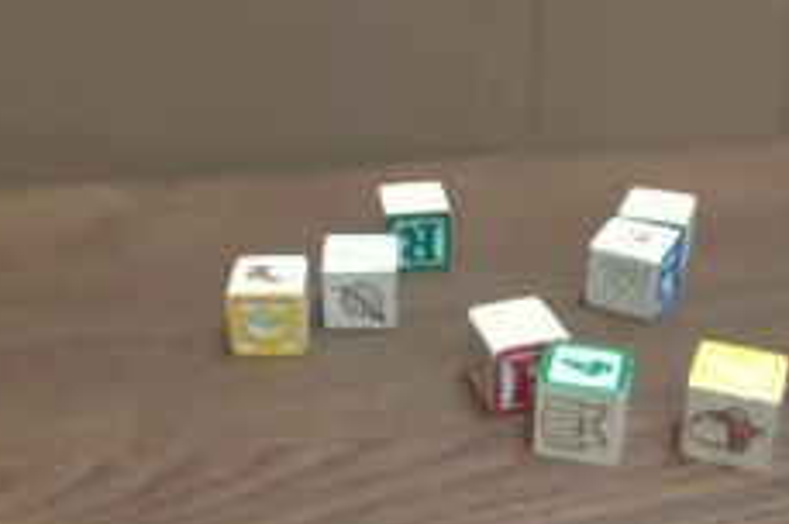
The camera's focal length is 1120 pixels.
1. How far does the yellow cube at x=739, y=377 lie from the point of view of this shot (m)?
I'd estimate 0.376 m.
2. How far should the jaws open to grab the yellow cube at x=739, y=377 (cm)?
That'd be about 3.0 cm.
